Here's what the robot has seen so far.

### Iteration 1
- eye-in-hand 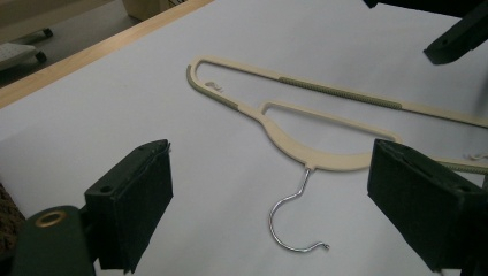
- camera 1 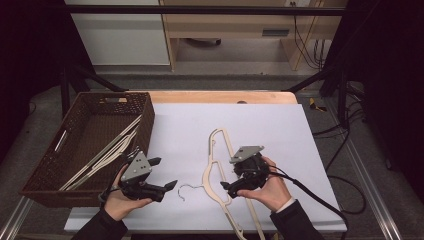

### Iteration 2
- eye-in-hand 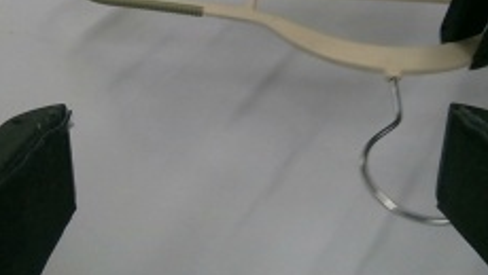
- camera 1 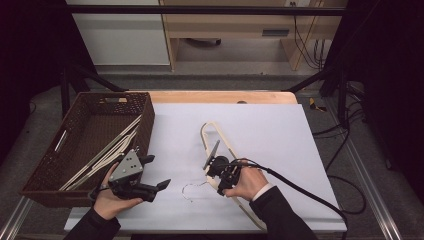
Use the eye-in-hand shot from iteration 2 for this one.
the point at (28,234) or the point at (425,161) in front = point at (28,234)
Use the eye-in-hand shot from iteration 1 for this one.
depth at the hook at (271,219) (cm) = 21.2
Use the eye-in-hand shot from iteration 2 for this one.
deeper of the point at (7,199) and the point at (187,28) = point at (187,28)
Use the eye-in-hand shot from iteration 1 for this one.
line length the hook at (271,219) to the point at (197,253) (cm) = 6.7
